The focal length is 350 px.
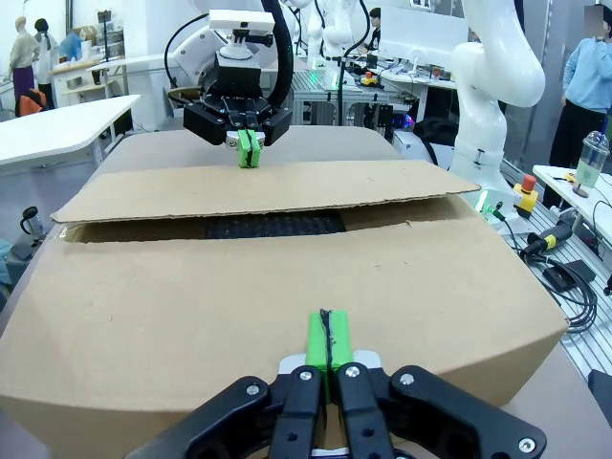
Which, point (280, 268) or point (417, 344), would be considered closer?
point (417, 344)

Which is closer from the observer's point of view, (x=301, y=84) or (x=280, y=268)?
(x=280, y=268)

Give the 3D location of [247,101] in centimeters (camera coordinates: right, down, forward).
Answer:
(-6.8, -15.7, 39.0)

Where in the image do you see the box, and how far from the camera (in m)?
(287, 287), 0.197 m

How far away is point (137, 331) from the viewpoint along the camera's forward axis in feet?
0.529

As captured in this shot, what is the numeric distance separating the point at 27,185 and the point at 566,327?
349.4cm

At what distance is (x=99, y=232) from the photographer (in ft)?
0.763

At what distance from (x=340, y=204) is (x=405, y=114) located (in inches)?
96.80

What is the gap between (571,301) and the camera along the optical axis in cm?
52.0

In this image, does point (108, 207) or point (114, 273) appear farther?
point (108, 207)

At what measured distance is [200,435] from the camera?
7.3 cm

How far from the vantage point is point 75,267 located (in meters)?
0.195

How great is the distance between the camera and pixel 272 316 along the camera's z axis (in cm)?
17.4

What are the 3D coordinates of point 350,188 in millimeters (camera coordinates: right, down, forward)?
(38, -37, 280)

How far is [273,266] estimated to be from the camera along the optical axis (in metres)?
0.211

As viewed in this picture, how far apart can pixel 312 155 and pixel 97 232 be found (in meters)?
0.460

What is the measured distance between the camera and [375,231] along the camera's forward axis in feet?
0.822

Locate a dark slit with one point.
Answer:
(273,224)

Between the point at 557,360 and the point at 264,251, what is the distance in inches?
11.99
